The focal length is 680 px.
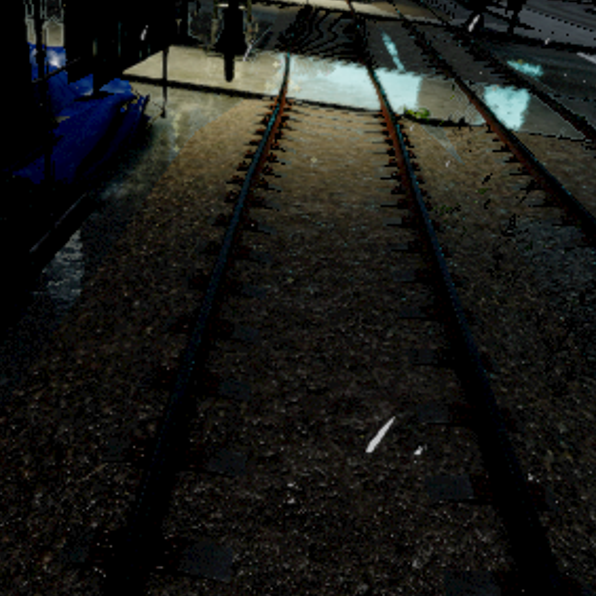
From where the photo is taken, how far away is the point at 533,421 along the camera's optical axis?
480 centimetres

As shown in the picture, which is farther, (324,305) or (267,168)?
(267,168)

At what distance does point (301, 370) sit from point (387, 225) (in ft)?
11.2

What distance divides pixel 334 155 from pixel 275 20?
1907 cm

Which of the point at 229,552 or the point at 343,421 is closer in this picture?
the point at 229,552

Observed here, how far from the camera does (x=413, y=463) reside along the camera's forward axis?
423cm

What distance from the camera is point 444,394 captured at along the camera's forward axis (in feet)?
16.3

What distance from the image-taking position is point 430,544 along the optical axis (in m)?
3.64

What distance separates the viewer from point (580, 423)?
16.3 feet

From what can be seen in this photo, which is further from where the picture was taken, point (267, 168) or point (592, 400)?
point (267, 168)

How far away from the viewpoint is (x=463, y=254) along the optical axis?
24.5 ft

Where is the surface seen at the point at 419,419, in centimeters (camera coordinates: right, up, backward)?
(85, -86, -466)

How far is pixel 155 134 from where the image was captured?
1070cm

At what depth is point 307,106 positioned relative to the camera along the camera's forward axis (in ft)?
44.3

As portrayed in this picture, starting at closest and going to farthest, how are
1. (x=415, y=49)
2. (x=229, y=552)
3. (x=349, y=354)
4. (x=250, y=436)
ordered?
(x=229, y=552) < (x=250, y=436) < (x=349, y=354) < (x=415, y=49)

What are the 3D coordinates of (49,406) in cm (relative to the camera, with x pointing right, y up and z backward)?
(-162, -72, -440)

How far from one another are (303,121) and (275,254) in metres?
6.02

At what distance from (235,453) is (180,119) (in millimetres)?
8697

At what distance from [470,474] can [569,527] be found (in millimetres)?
638

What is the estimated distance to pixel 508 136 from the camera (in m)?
12.5

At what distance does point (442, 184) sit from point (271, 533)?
7241 millimetres

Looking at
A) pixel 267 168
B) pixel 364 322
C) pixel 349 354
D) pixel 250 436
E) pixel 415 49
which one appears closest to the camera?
pixel 250 436

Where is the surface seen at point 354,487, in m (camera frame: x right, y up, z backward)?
(0.34, -1.14, -3.98)
